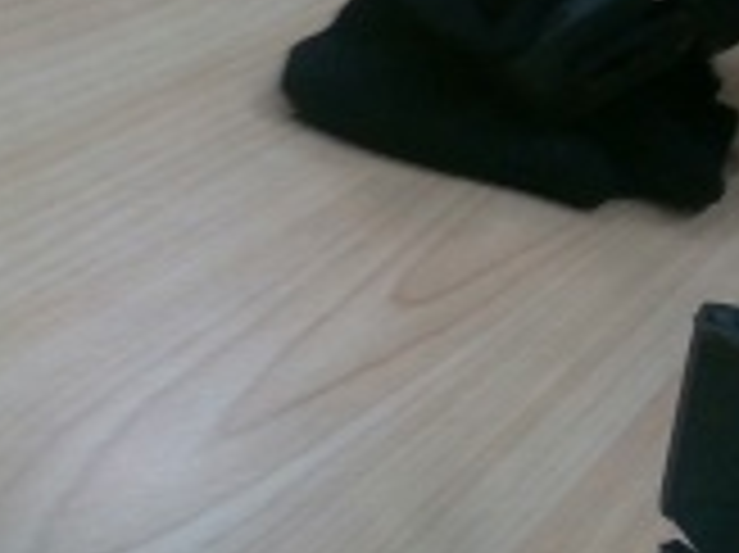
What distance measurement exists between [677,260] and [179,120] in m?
0.12

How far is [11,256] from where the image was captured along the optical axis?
177 millimetres

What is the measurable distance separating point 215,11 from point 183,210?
0.09m

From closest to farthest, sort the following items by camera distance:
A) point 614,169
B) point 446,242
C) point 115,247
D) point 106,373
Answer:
point 106,373 < point 115,247 < point 446,242 < point 614,169

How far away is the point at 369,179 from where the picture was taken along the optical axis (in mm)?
224

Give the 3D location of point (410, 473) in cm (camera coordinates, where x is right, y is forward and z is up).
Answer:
(0.6, 16.5, -3.3)

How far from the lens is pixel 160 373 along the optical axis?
6.55 inches

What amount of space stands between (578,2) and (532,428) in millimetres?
97

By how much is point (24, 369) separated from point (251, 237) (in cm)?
5.7

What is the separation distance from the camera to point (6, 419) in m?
0.15

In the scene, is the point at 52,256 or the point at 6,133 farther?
the point at 6,133

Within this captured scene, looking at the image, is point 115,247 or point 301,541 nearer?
point 301,541

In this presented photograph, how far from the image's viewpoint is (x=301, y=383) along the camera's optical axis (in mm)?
173

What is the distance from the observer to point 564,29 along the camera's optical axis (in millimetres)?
221

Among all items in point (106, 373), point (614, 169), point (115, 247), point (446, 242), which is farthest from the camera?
point (614, 169)

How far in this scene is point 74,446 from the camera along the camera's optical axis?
15.1 cm

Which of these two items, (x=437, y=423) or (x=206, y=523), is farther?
(x=437, y=423)

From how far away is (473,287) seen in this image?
0.20 m

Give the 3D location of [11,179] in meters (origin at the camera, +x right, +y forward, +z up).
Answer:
(-0.073, 0.194, 0.020)

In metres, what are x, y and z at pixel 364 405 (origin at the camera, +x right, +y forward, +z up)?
(-0.001, 0.174, -0.023)

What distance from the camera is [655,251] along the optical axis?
0.759ft

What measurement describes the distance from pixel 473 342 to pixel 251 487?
0.191 ft
